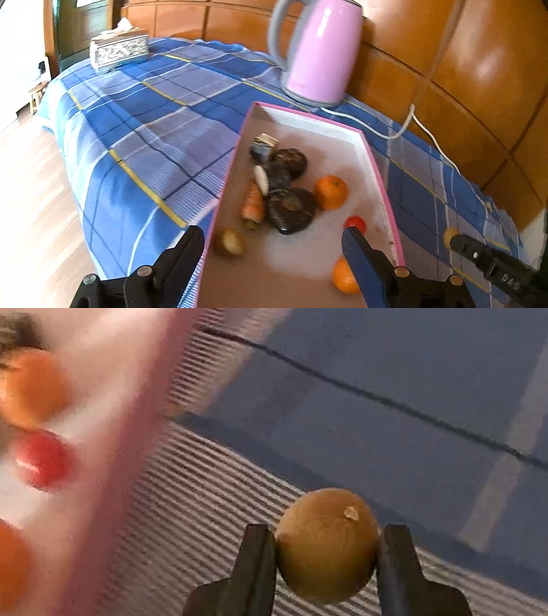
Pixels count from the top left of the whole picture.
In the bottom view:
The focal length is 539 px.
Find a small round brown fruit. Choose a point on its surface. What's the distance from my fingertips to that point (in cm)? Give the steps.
Where the fingertips would meet: at (329, 544), depth ≈ 12.9 cm
Small round brown fruit: at (324, 546), depth ≈ 11.2 cm
Forward = object depth - fingertip depth = 11.2 - 12.9 = -1.7 cm
Right of the fingertips ≈ -0.1 cm
Down from the fingertips ≈ -0.4 cm
Distance = sqrt(forward^2 + right^2 + down^2) = sqrt((-1.7)^2 + (-0.1)^2 + (-0.4)^2) = 1.7 cm
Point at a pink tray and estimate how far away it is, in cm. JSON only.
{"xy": [154, 390], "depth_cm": 22.5}
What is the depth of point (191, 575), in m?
0.179
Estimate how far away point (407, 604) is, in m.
0.087
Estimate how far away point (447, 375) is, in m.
0.221
